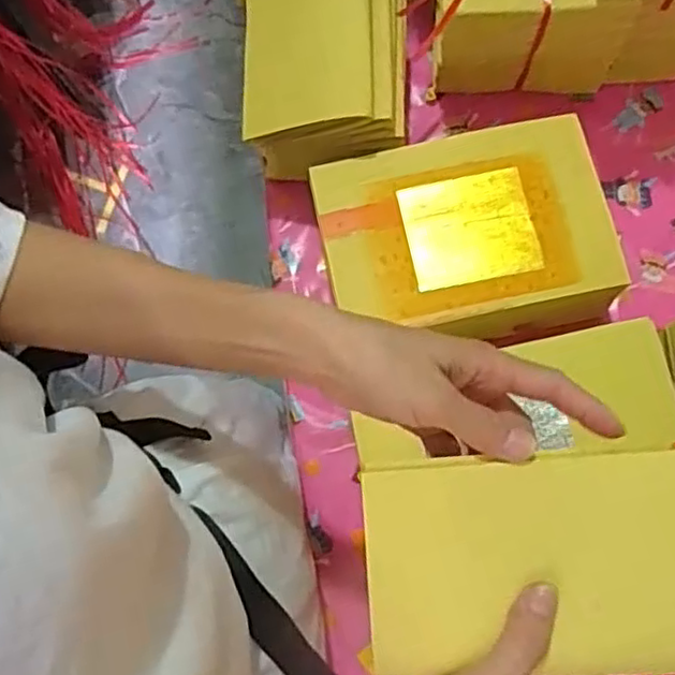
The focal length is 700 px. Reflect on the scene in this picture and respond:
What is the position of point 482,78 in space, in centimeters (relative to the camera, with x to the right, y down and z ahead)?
(13.8, -24.4, 65.0)

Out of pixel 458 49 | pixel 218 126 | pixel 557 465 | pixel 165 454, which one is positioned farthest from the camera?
pixel 218 126

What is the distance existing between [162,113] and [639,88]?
1138 millimetres

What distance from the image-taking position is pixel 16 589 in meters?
0.22

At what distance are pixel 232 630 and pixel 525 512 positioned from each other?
0.545 ft

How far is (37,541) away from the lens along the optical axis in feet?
0.75

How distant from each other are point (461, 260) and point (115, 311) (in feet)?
0.95

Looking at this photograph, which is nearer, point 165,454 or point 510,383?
point 510,383

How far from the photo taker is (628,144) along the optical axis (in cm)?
65.3

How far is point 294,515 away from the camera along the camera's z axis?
0.52 m

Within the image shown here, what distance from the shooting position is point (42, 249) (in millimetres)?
374

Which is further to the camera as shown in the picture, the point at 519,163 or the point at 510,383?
the point at 519,163

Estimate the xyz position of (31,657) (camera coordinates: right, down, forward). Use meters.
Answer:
(-0.091, 0.095, 0.218)

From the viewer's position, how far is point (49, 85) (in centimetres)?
130.9

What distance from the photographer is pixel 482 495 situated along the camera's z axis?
0.34 metres

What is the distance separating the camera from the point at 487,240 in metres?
0.56

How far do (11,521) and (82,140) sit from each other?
4.611 feet

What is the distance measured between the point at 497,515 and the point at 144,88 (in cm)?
147.5

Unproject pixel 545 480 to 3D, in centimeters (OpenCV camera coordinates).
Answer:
(10.3, 7.0, 34.3)

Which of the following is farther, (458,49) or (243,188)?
(243,188)

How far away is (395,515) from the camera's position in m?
0.35

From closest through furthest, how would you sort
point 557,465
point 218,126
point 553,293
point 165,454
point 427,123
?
point 557,465
point 165,454
point 553,293
point 427,123
point 218,126

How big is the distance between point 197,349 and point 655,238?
1.517ft
